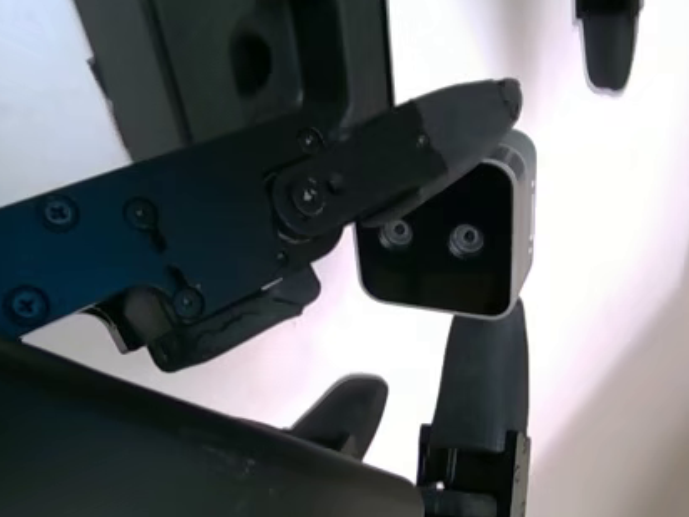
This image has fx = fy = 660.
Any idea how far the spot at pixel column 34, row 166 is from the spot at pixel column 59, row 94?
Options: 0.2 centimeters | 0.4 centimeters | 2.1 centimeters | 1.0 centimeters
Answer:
2.1 centimeters
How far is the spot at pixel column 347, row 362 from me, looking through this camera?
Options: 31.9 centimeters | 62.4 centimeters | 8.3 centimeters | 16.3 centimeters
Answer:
31.9 centimeters
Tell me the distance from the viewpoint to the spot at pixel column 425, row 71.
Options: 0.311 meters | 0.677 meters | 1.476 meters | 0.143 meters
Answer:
0.311 meters
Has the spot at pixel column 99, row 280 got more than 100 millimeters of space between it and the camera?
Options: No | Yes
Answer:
No
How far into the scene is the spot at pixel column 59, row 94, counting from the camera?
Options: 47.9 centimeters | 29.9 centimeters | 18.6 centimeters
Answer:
18.6 centimeters
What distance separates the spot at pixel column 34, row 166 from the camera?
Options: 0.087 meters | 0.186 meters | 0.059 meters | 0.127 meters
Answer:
0.186 meters
